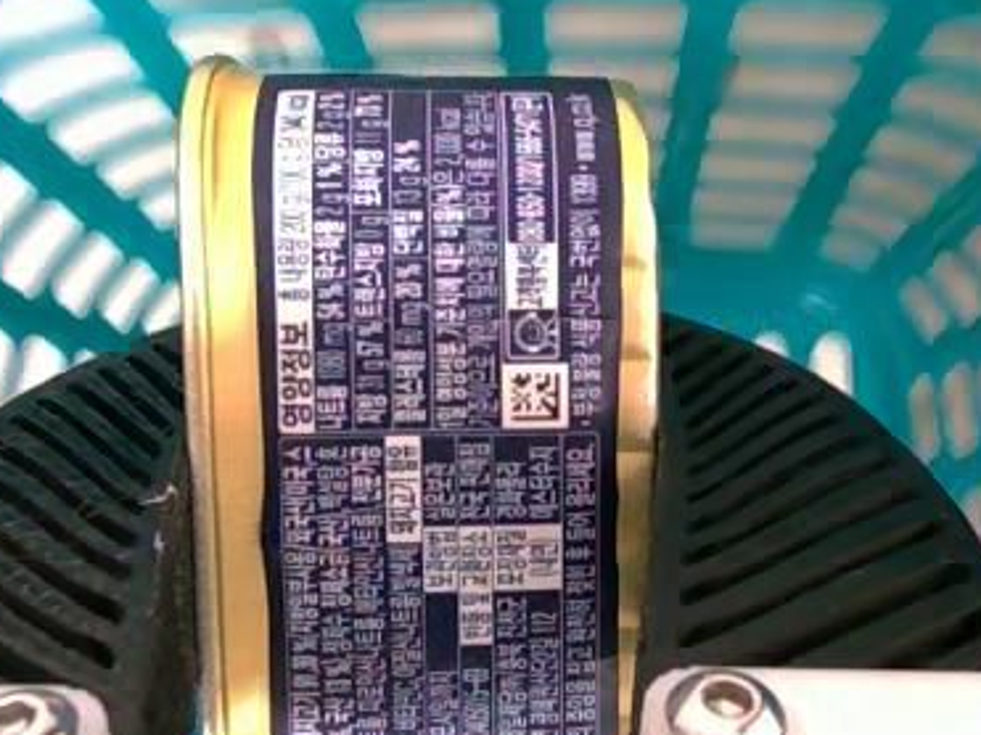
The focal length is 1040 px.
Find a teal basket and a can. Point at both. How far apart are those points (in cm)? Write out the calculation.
Teal basket: at (977, 27), depth ≈ 15.9 cm
Can: at (419, 257), depth ≈ 10.5 cm
Offset in the image plane ≈ 9.1 cm
Depth offset = 15.9 - 10.5 = 5.4 cm
Distance = √(offset in the image plane² + depth offset²) = √(9.1² + 5.4²) = 10.6 cm
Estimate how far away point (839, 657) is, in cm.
8.1
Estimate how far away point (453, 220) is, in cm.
10.6
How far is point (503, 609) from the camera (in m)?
0.11
